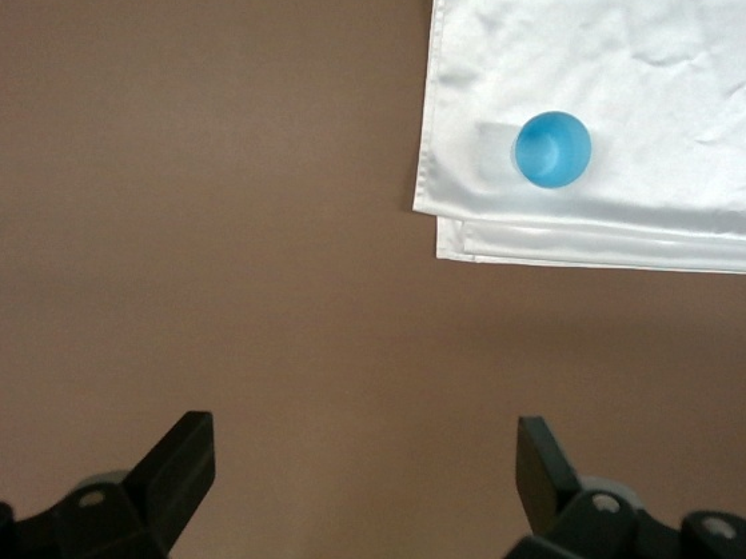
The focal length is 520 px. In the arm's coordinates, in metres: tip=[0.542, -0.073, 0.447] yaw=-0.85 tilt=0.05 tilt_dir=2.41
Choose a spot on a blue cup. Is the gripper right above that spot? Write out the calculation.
Blue cup: pixel (562, 162)
Where the gripper would land: (408, 261)
Error right in the picture ≈ 0.161 m
Error up in the picture ≈ 0.107 m
Picture right, in the arm's axes = (cos(yaw), sin(yaw)) = (cos(-0.85), sin(-0.85)) = (0.660, -0.751)
Picture up, in the arm's axes = (-sin(yaw), cos(yaw)) = (0.751, 0.660)
Move = error right × picture right + error up × picture up = 0.161 × (0.660, -0.751) + 0.107 × (0.751, 0.660) = (0.187, -0.050) m
New position = tip + move = (0.542, -0.073) + (0.187, -0.050) = (0.729, -0.123) m
Length of the move = √(0.187² + (-0.050)²) = 0.194 m
Lined up (within 0.02 m)? 0.194 ≥ 0.02, so no
